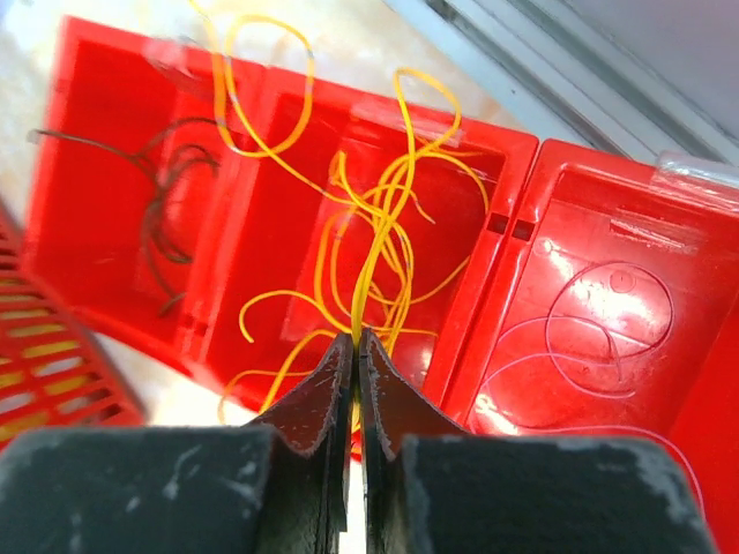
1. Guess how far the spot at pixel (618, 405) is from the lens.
around 22.9 cm
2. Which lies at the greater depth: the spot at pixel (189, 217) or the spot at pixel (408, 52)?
the spot at pixel (189, 217)
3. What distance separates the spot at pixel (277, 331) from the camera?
around 27.6 cm
